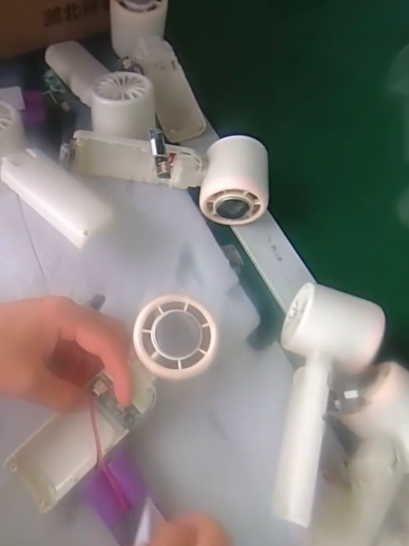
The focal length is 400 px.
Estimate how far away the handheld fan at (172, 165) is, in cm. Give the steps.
Endpoints: (60, 158), (268, 174)
True size ≈ 17.6 cm
Size in the image = √((268 - 60)² + (174 - 158)²) = 209 px
Distance = focal length · true size / size in the image = 400 · 17.6 / 209 = 33.7 cm
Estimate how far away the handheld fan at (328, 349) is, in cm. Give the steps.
Endpoints: (364, 298), (276, 515)
True size ≈ 16.3 cm
Size in the image = √((364 - 276)² + (515 - 298)²) = 234 px
Distance = focal length · true size / size in the image = 400 · 16.3 / 234 = 27.9 cm
